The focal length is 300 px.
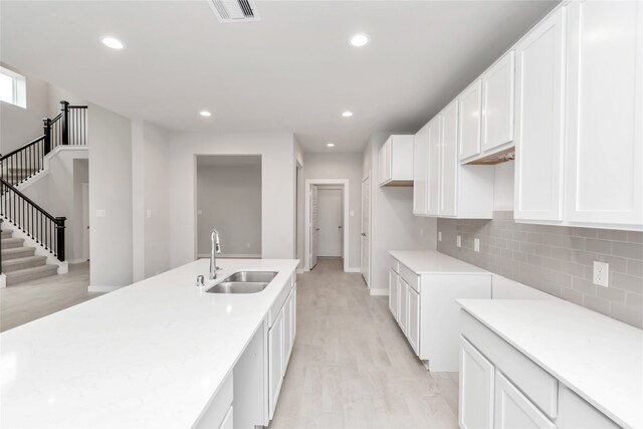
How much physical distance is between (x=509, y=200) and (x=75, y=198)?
29.2 feet

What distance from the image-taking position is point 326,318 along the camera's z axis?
3754 mm

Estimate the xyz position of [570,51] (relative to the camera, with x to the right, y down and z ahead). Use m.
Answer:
(1.09, -0.71, 1.32)

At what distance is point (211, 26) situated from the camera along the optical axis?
208 cm

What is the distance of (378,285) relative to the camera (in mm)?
4777

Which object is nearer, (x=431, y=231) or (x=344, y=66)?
(x=344, y=66)

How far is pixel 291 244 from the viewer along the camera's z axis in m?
4.77

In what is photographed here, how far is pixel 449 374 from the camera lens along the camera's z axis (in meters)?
2.55

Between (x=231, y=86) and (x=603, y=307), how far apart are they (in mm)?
3345

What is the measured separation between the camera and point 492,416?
1413mm

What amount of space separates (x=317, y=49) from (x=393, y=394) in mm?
2702

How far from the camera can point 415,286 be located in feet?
8.83

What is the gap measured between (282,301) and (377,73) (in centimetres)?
216

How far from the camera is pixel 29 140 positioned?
23.8ft

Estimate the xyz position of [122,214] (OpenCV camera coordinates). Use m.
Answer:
(-3.07, 0.00, 4.62)

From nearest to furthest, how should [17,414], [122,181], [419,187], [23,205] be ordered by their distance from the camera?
[17,414], [419,187], [122,181], [23,205]

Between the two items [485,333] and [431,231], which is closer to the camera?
[485,333]

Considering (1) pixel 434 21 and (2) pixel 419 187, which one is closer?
(1) pixel 434 21

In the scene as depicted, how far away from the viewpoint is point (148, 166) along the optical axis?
4.36 metres

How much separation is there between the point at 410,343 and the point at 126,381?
8.36 feet

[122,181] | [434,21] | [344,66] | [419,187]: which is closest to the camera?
[434,21]

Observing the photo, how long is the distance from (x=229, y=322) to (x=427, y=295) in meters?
1.80

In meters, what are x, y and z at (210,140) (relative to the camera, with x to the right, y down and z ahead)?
(-1.79, -1.20, 4.84)
